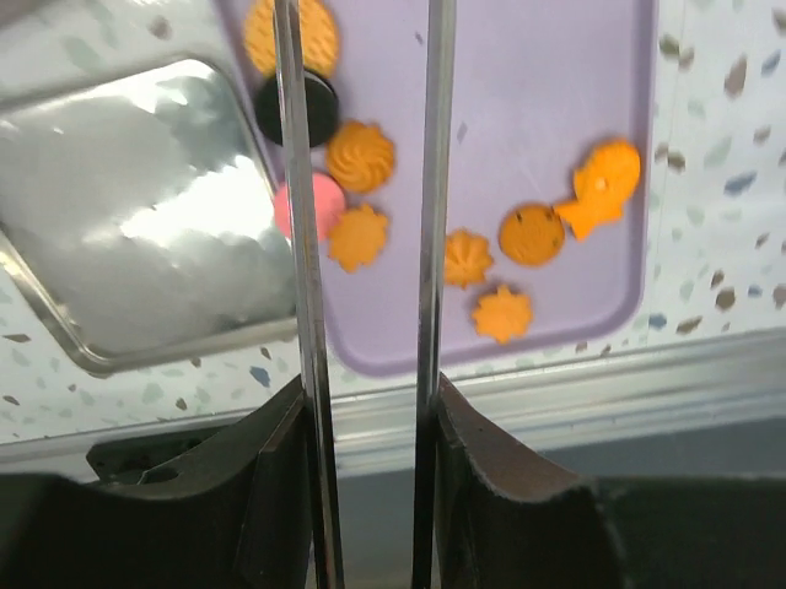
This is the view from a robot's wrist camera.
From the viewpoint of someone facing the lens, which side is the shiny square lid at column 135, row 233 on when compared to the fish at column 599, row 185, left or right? right
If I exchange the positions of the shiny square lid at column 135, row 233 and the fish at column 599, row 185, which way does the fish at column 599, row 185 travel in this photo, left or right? left
